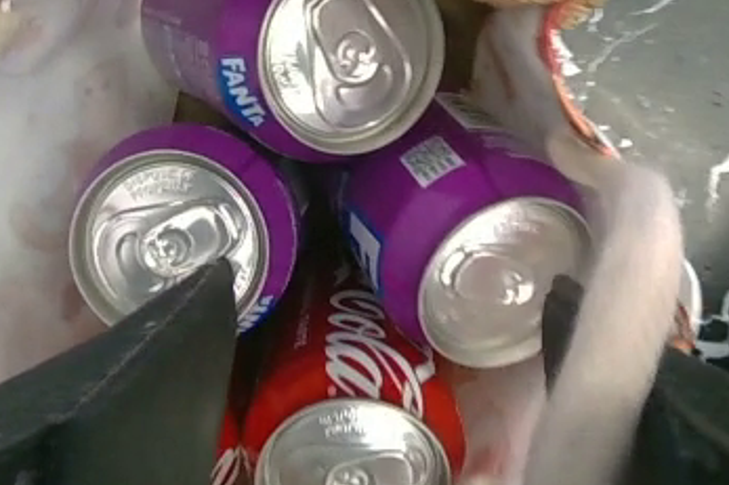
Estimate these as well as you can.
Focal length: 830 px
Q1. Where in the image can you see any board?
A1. I can't tell, because I don't see any board.

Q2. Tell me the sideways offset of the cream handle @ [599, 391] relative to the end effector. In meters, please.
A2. 0.027 meters right or so.

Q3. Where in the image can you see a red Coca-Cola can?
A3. [351, 454]

